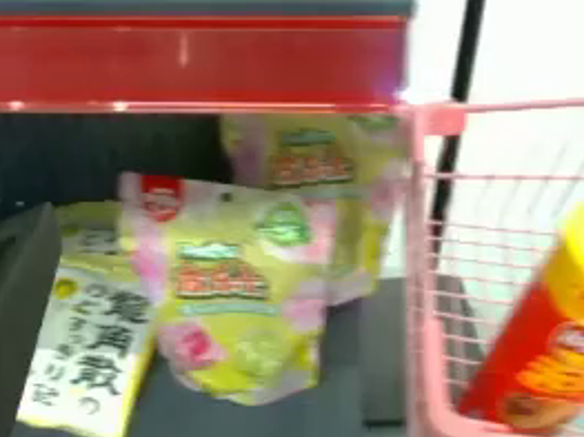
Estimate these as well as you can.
**Question:** Between the spot at (72, 375) and the spot at (187, 309), what's the distance, in millimeters?
**Answer:** 136 mm

**Question:** What's the distance from my viewpoint to the spot at (358, 247), in millimeters?
**Answer:** 696 mm

**Question:** Which one is farther, camera-wise: the spot at (296, 160) or the spot at (307, 25)?
**Answer:** the spot at (296, 160)

**Question:** Is it the case that the spot at (187, 309) is closer to the camera than the spot at (87, 69)?
**Answer:** no

**Question:** The spot at (389, 378) is how far from the camera, in millimeters?
**Answer:** 1167 mm

**Question:** How much distance separates the camera from the spot at (72, 375), in millimeters?
**Answer:** 648 mm

